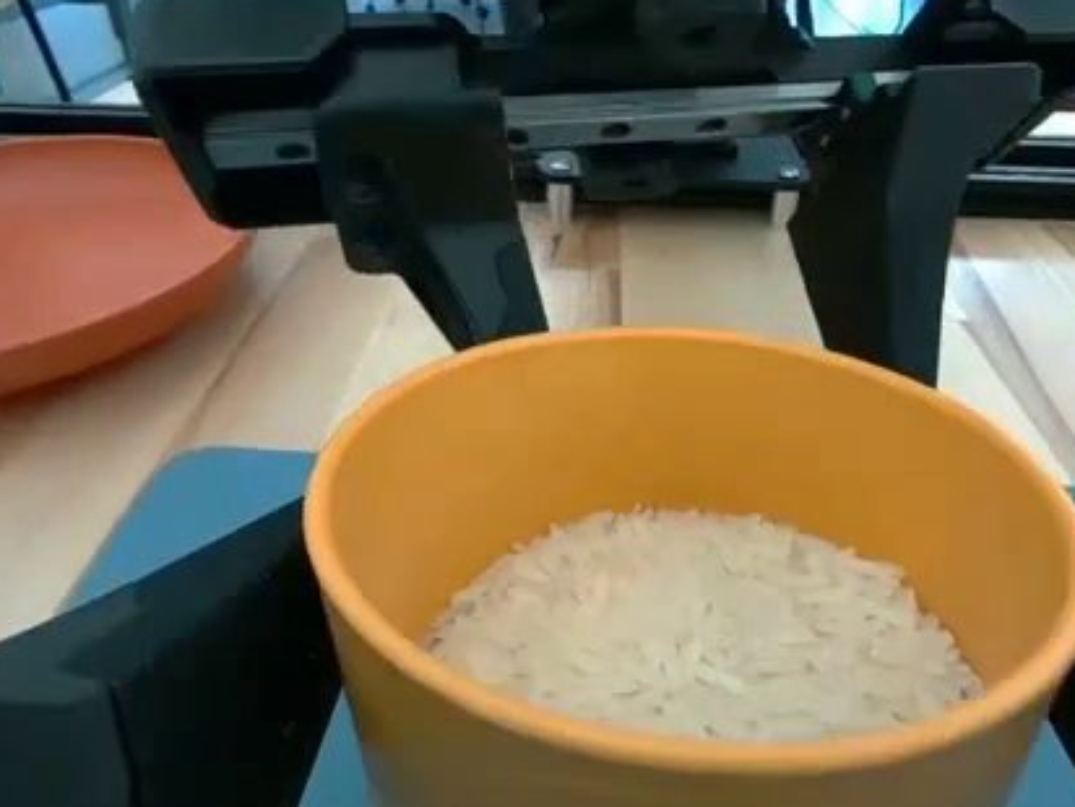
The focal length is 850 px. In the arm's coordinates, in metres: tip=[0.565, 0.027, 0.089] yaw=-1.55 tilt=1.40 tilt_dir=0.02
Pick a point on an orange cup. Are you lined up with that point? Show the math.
Orange cup: pixel (555, 425)
Spot straight below the gripper: (683, 548)
Gap right in the image ≈ -0.018 m
Gap up in the image ≈ 0.009 m
Image right, in the arm's axes = (cos(yaw), sin(yaw)) = (cos(-1.55), sin(-1.55)) = (0.021, -1.000)
Image up, in the arm's axes = (-sin(yaw), cos(yaw)) = (1.000, 0.021)
Move = gap right × image right + gap up × image up = -0.018 × (0.021, -1.000) + 0.009 × (1.000, 0.021) = (0.009, 0.018) m
Goal = tip + move = (0.565, 0.027) + (0.009, 0.018) = (0.574, 0.045) m
Distance to move = √(0.009² + 0.018²) = 0.02012 m
Lined up (within 0.02 m)? 0.02012 ≥ 0.02, so no
